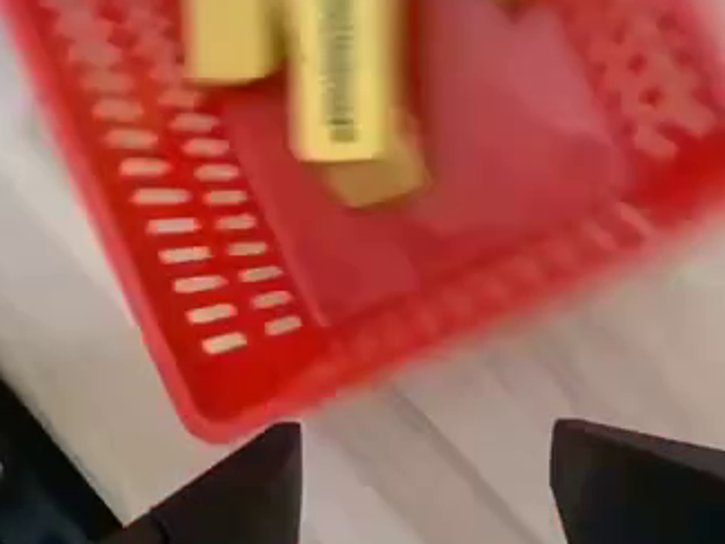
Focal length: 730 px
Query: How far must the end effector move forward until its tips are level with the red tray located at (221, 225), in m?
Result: 0.076 m
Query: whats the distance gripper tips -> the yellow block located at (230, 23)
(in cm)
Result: 12.4 cm
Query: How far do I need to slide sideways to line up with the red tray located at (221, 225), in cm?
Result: left: 4.6 cm
